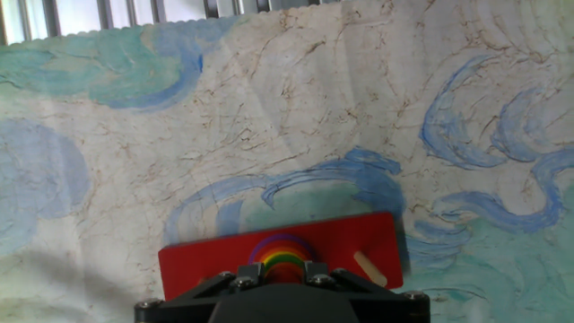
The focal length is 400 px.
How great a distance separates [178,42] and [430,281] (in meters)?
0.27

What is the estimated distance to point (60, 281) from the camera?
30.5cm

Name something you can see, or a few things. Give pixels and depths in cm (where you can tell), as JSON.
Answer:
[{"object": "small red Hanoi block", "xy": [282, 268]}, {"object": "bare wooden peg", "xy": [369, 267], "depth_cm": 27.5}, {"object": "red base board", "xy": [198, 260], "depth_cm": 30.3}]

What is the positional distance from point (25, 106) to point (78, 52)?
0.06 metres

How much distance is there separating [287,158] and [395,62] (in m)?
0.11

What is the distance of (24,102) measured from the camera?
303 millimetres

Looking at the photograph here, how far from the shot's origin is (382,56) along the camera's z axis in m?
0.32

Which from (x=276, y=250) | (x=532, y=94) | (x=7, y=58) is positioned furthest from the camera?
(x=532, y=94)

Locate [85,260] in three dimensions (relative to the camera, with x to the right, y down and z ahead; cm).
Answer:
(-15.3, 7.7, 30.7)

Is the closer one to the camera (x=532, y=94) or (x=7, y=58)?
(x=7, y=58)

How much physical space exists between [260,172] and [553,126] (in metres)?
0.24

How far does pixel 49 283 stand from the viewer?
0.30 metres

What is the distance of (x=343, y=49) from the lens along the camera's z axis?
1.043ft

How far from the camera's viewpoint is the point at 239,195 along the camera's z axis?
31.6 cm

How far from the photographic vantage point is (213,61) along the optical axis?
0.31 metres

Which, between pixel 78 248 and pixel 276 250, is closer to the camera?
pixel 276 250

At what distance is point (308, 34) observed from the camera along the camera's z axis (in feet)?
1.03

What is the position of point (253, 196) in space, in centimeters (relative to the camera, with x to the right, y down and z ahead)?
(-2.8, 3.0, 31.7)
